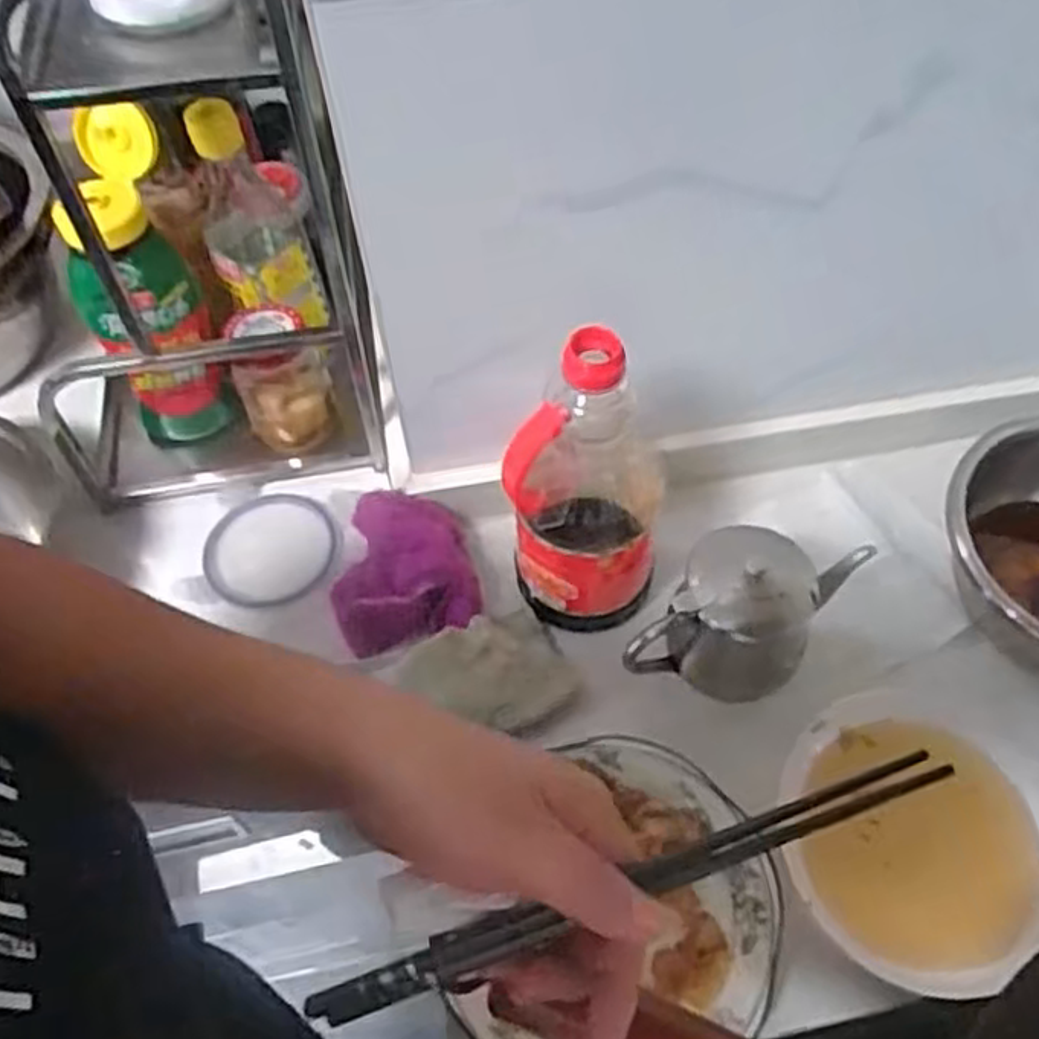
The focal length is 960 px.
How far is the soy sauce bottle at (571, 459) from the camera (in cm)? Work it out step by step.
Edges: (569, 332), (618, 625)
True size: about 19.3 cm
Size in the image = sqrt((618 - 569)^2 + (625 - 332)^2) = 297 px
Distance = focal length * true size / size in the image = 960 * 19.3 / 297 = 62.4 cm
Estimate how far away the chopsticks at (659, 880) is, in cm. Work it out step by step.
Edges: (312, 1023), (928, 754)
True size: about 24.4 cm
Size in the image = sqrt((928 - 312)^2 + (1023 - 754)^2) = 672 px
Distance = focal length * true size / size in the image = 960 * 24.4 / 672 = 34.9 cm
